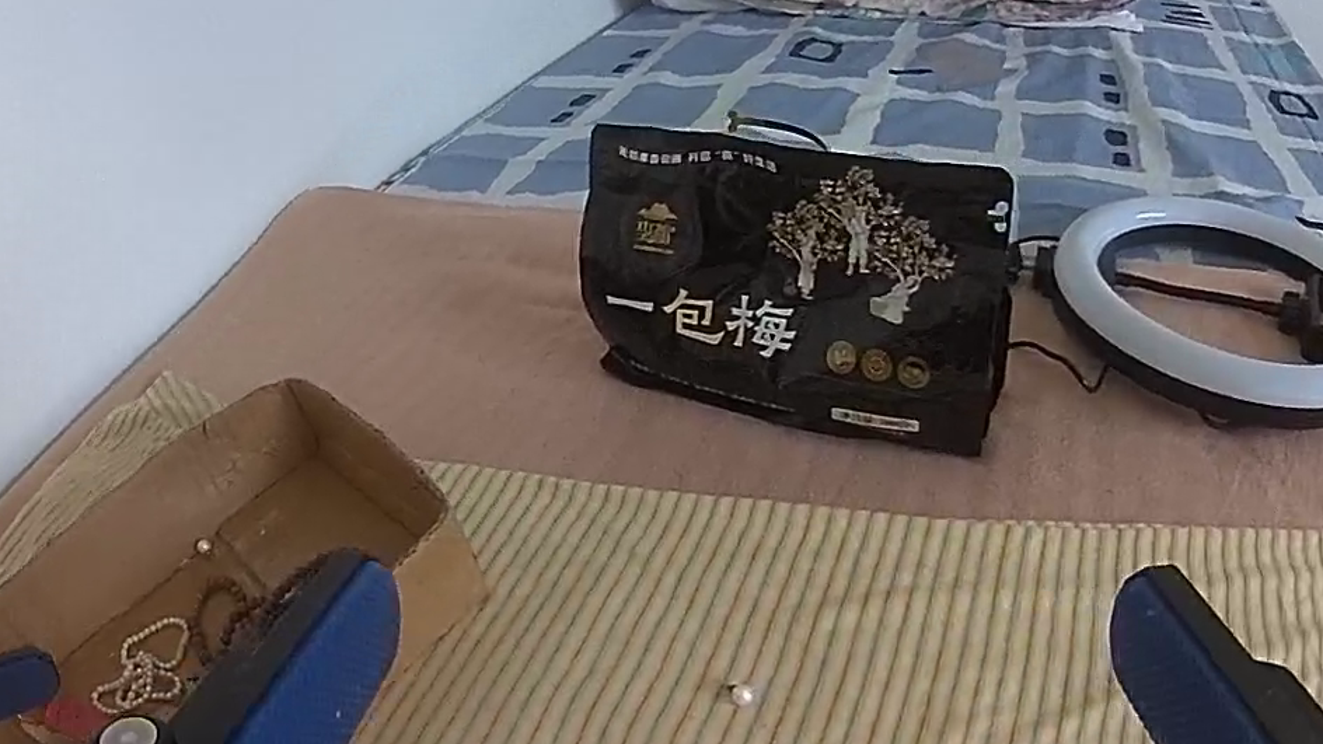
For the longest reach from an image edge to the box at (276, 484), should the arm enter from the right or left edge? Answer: right
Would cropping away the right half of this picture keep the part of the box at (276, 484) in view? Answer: yes
